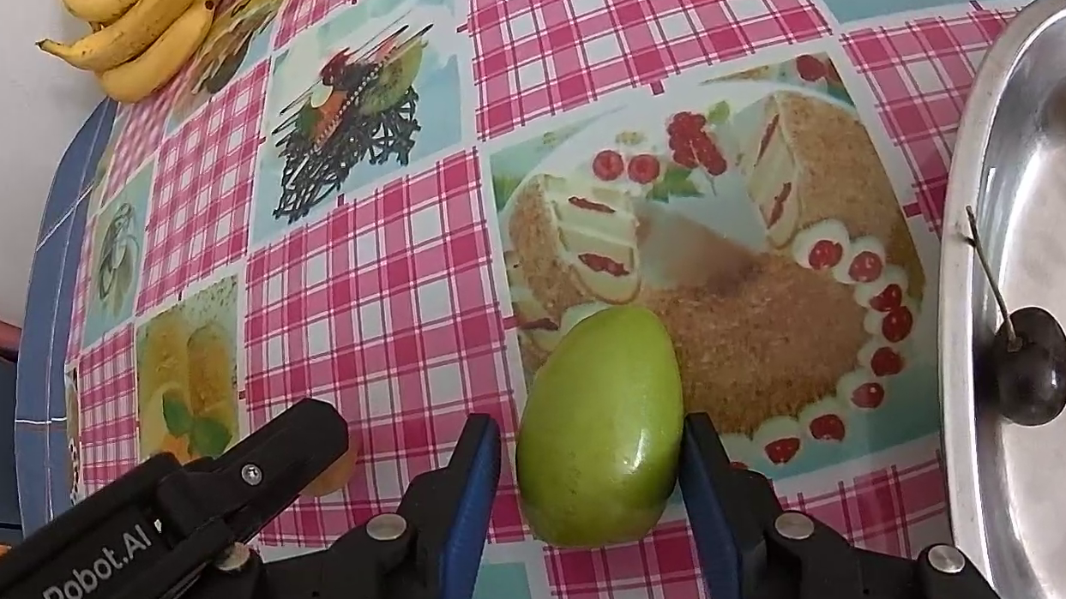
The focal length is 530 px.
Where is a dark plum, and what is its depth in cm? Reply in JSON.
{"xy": [1026, 356], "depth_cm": 8.6}
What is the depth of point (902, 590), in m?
0.064
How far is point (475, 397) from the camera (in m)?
0.149
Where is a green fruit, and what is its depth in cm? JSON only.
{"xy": [598, 440], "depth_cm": 10.3}
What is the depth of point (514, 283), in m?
0.153
